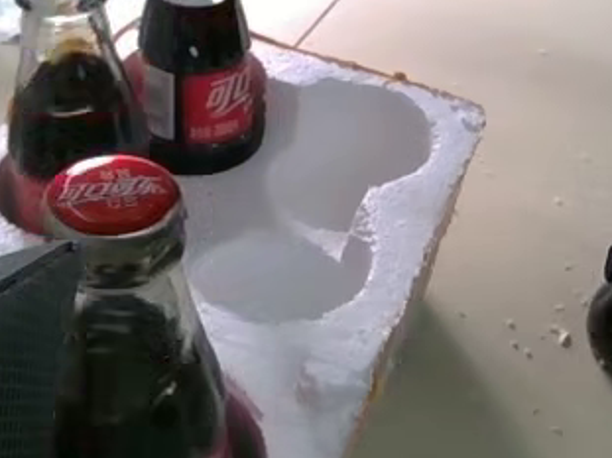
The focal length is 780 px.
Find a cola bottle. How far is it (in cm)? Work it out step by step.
Position in the image: (199, 77)
Opposite edges: (141, 33), (242, 14)
Apparent size = √((242 − 141)² + (33 − 14)²) = 103 px
Physical size ≈ 4.1 cm
Distance = focal length × physical size / apparent size = 780 × 4.1 / 103 = 31.0 cm
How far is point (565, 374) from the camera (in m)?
0.348
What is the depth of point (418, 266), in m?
0.258
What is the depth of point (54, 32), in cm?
23.9
